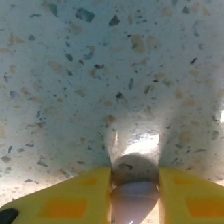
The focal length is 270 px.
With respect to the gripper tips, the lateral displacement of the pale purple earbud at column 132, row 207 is 0.001 m left.
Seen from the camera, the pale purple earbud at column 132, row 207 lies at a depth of 0.088 m.
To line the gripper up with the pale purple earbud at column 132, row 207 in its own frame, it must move 0.004 m down.
